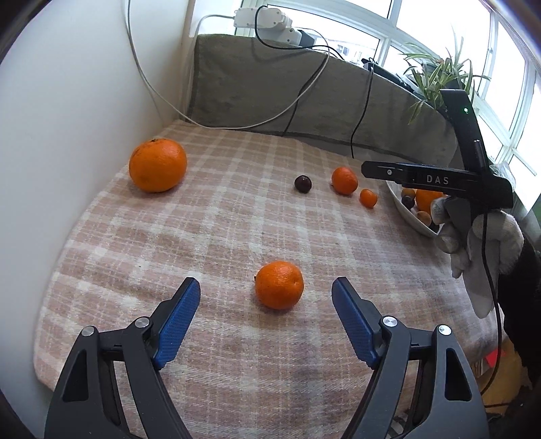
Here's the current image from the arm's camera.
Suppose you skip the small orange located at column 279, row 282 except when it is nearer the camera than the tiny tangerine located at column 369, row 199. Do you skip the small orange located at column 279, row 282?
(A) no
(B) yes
(A)
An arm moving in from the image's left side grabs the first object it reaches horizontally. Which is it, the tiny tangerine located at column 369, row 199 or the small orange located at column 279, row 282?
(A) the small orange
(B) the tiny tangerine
(A)
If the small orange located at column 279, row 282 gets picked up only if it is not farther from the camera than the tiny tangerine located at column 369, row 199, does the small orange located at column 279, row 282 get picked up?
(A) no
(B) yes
(B)
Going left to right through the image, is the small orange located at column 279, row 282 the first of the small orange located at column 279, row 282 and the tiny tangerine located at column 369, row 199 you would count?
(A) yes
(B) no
(A)
